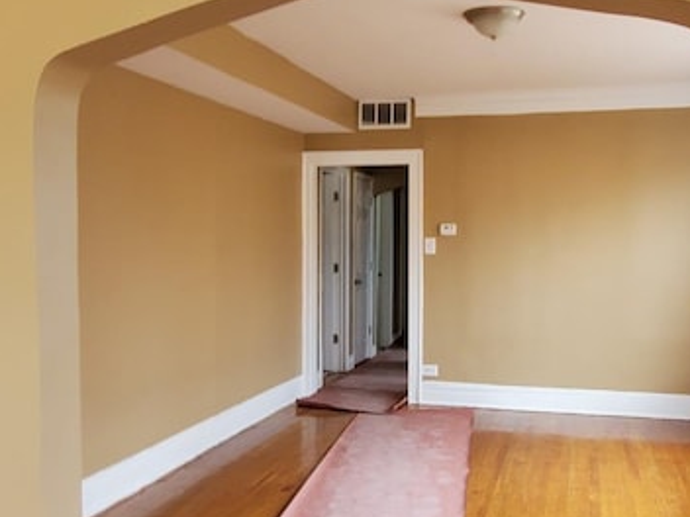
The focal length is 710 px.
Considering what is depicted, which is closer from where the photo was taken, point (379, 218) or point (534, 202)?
point (534, 202)

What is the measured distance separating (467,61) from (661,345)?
2.62m

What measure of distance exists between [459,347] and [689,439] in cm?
178

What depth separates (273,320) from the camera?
551 centimetres

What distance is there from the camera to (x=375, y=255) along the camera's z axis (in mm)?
8246

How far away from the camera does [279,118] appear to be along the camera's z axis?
16.8 feet

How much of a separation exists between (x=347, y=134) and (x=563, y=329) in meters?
2.32

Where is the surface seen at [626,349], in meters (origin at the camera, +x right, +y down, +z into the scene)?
(2.14, 0.69, 5.30)

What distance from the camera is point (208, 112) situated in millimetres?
4487

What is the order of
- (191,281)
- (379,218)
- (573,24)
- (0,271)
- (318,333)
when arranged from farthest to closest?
(379,218)
(318,333)
(191,281)
(573,24)
(0,271)

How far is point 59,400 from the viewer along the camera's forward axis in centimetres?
184

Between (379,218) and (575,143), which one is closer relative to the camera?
(575,143)

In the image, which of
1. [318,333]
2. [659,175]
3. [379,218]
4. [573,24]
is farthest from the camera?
[379,218]

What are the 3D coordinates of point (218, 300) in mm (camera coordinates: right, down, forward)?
(-825, 278, 4683)

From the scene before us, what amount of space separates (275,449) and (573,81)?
10.7 feet

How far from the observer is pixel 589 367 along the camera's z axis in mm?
5387

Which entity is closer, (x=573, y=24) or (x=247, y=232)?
(x=573, y=24)

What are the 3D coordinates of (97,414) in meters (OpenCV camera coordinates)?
(-1.21, 0.76, 3.50)

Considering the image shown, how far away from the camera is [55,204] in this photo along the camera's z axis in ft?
5.97

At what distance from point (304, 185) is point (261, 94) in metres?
1.82

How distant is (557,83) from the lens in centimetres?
503

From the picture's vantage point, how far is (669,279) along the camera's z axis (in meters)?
5.21

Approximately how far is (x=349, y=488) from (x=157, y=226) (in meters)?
1.80
